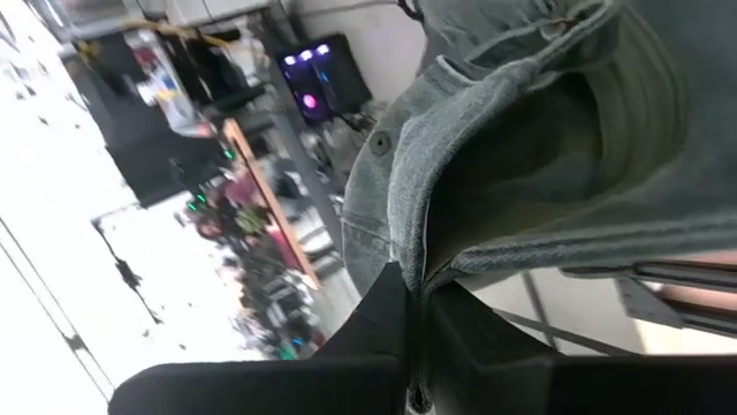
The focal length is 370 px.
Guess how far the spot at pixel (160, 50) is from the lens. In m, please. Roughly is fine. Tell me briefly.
Measured from the camera, the spot at pixel (160, 50) is 2.3 m away.
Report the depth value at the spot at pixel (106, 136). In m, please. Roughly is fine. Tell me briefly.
From the lens, the spot at pixel (106, 136) is about 2.3 m away.
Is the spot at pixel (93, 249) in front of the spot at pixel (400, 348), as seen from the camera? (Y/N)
N
